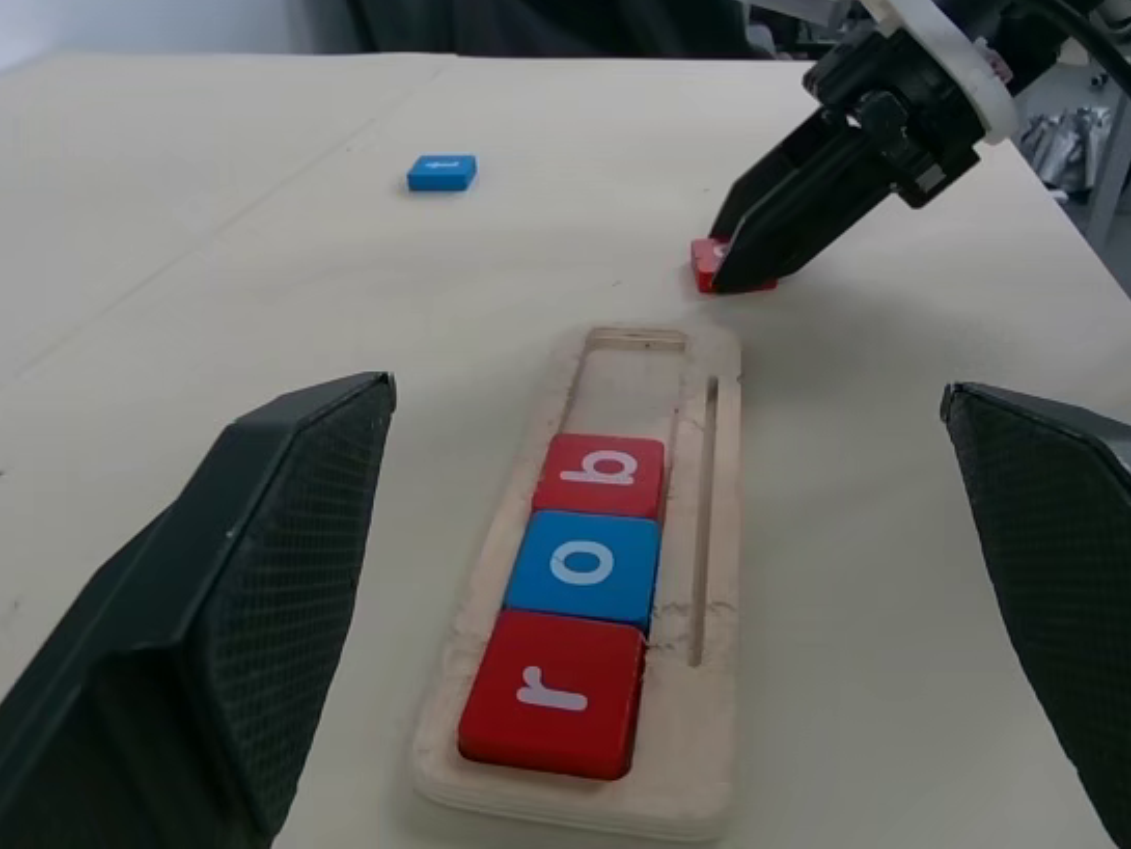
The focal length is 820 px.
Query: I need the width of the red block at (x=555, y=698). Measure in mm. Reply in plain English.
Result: 30 mm
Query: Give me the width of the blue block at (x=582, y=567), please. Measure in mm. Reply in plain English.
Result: Around 30 mm, I'd say.
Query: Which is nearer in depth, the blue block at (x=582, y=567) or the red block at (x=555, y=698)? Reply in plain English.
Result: The red block is in front.
